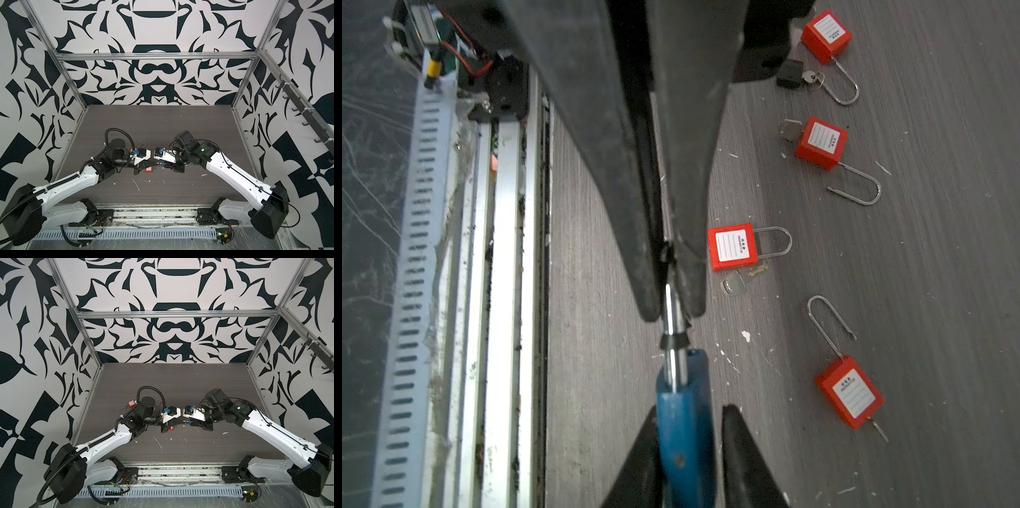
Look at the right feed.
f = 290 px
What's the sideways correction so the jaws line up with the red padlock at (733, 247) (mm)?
39 mm right
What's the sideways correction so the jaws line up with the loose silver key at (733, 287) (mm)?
40 mm right
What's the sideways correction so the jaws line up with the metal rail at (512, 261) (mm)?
180 mm left
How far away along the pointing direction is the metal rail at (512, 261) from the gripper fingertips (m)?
around 0.194 m
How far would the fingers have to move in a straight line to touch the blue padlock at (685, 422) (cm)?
around 2.6 cm
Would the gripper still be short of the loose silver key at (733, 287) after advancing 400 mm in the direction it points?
nope
